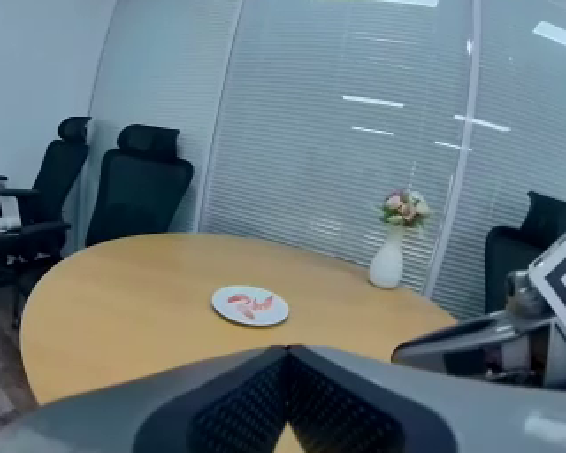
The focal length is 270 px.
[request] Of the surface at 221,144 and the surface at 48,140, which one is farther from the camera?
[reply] the surface at 48,140
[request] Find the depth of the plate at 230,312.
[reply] 47.8 centimetres
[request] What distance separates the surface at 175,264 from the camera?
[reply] 65.0 centimetres
